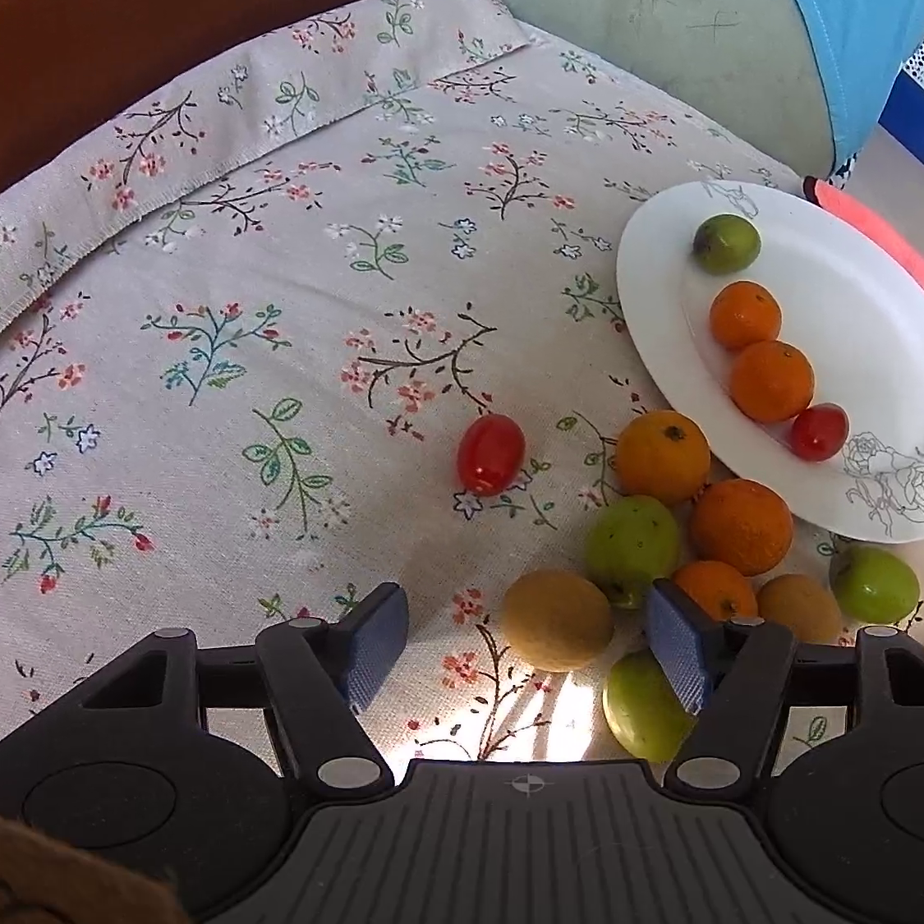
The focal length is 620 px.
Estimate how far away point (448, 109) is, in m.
0.300
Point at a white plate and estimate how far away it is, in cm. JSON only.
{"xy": [879, 344], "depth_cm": 27.7}
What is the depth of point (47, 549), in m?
0.143
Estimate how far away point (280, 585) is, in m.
0.162
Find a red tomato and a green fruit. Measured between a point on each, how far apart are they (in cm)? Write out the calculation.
Red tomato: pixel (490, 452), depth ≈ 18.3 cm
Green fruit: pixel (632, 544), depth ≈ 17.0 cm
Difference in the image plane ≈ 4.8 cm
Depth difference = 18.3 - 17.0 = 1.3 cm
Total distance = sqrt(difference in the image plane^2 + depth difference^2) = sqrt(4.8^2 + 1.3^2) = 5.0 cm
